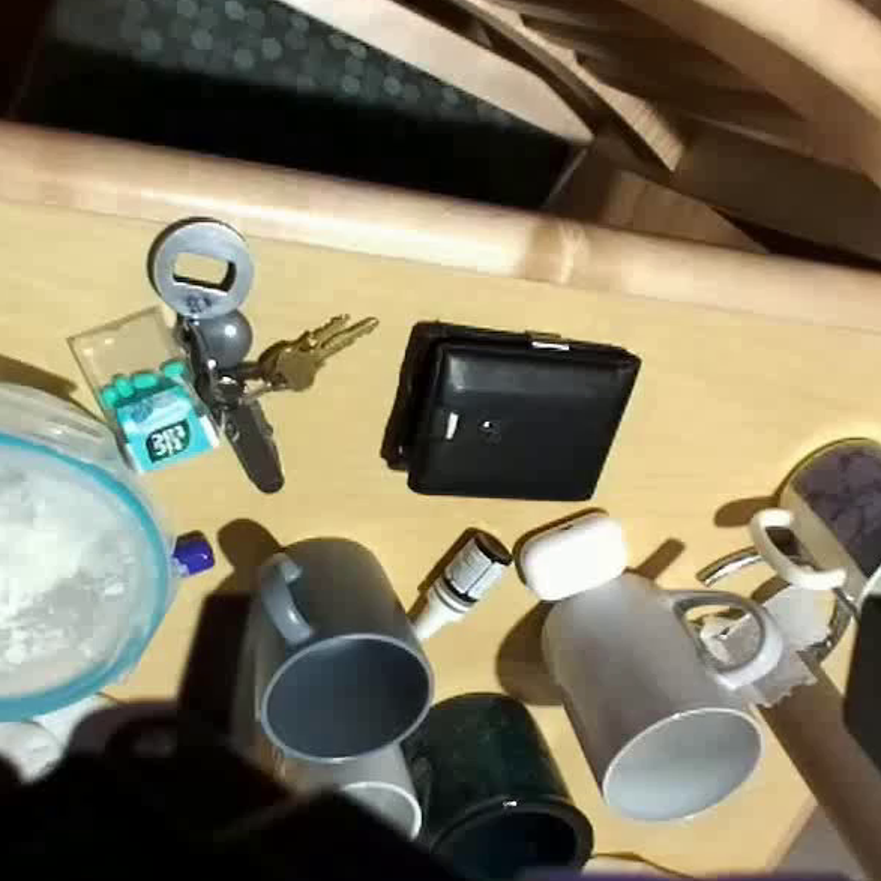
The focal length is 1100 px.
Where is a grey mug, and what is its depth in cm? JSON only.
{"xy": [342, 676], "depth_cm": 59.1}
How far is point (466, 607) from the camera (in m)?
0.618
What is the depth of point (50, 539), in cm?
47.5
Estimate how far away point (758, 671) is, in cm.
57.2
